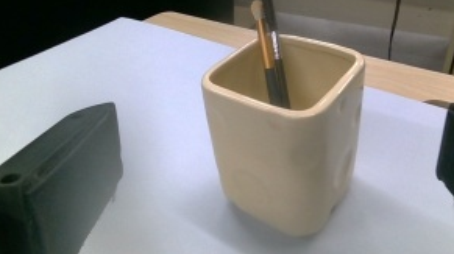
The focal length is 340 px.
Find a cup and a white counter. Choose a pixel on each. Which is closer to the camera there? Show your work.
Cup: at (284, 141), depth ≈ 17.8 cm
White counter: at (35, 100), depth ≈ 41.5 cm
Depths: 17.8 < 41.5
Closer to the camera: cup
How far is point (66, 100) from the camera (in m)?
0.408
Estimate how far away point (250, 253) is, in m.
0.226
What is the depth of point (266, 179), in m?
0.205
